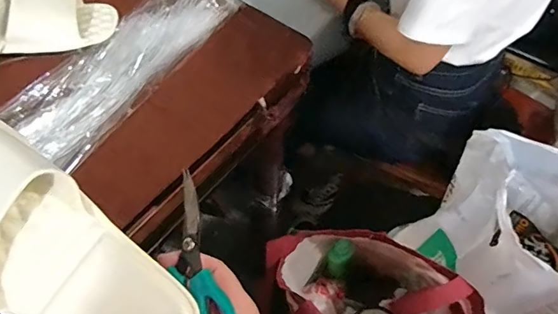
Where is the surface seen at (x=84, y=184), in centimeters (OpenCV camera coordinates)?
(-20.0, 3.0, 47.4)

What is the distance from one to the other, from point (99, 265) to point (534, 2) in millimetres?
704

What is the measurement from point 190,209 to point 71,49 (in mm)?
390

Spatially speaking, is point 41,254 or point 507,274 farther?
point 507,274

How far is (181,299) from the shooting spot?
0.306m

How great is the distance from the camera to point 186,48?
1.975 feet

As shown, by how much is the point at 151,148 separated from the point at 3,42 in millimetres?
244

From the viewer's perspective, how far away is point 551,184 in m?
0.697

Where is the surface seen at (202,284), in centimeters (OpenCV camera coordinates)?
(-5.3, 8.9, 31.4)

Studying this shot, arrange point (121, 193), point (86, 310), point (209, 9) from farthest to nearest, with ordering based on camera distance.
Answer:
point (209, 9) > point (121, 193) > point (86, 310)

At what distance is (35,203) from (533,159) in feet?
2.260

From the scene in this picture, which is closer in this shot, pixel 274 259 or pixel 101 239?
pixel 101 239

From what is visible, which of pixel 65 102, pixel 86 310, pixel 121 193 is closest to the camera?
pixel 86 310

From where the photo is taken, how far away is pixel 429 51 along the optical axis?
0.726m

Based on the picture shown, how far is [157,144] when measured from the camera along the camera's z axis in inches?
20.40

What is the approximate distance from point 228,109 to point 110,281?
0.289 m

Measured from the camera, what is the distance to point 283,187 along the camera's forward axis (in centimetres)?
90.2

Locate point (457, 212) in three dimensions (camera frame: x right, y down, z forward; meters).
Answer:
(0.256, 0.080, 0.637)

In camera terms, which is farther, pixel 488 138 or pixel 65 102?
pixel 488 138

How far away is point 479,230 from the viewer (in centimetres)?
59.1

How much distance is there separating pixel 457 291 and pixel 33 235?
0.437 m

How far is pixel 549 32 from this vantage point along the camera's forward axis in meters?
1.235

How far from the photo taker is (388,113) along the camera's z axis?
888 mm
